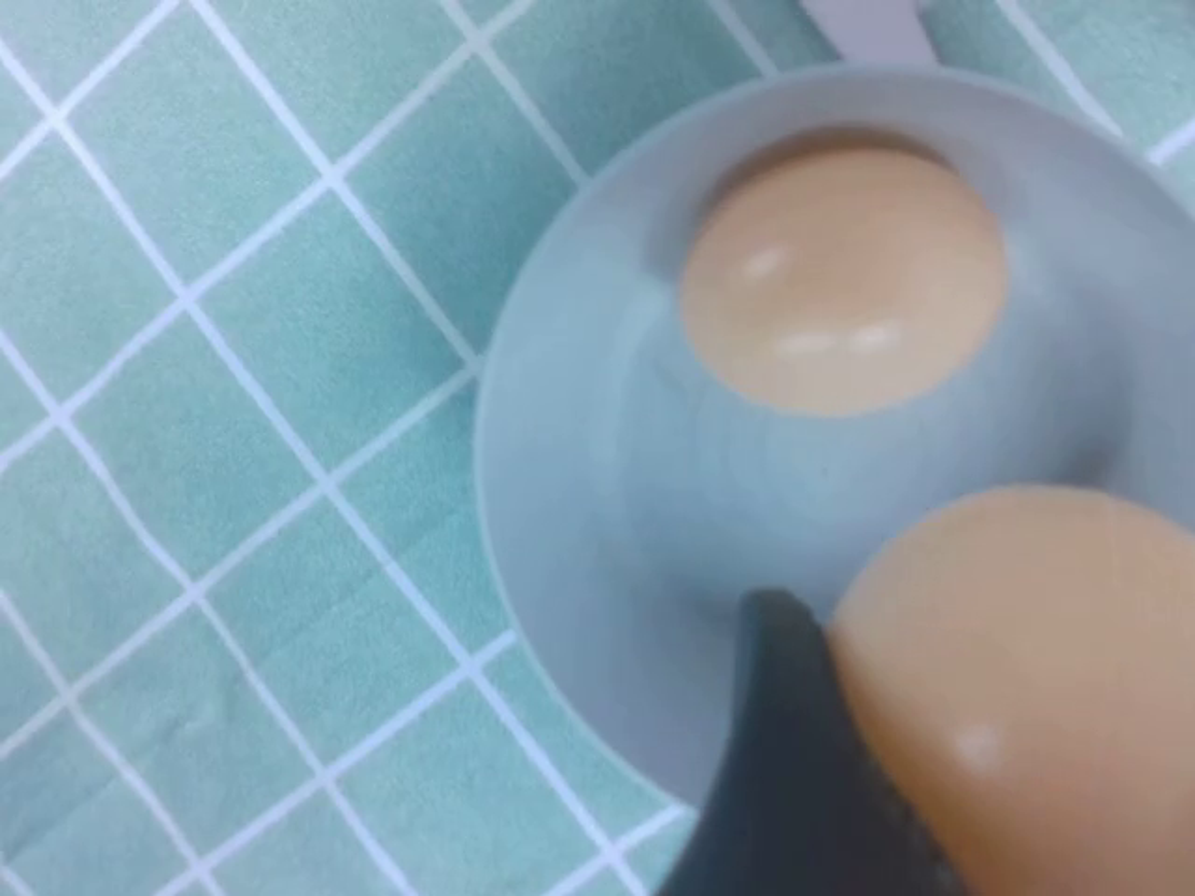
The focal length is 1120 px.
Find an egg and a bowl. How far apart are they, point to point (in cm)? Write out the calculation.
Egg: at (1046, 691), depth ≈ 9.3 cm
Bowl: at (559, 411), depth ≈ 20.6 cm
Gap in the image plane ≈ 5.0 cm
Depth gap = 20.6 - 9.3 = 11.3 cm
Straight-line distance = √(gap in the image plane² + depth gap²) = √(5.0² + 11.3²) = 12.4 cm
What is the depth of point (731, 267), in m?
0.175
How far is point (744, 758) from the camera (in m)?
0.080
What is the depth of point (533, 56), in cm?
21.9
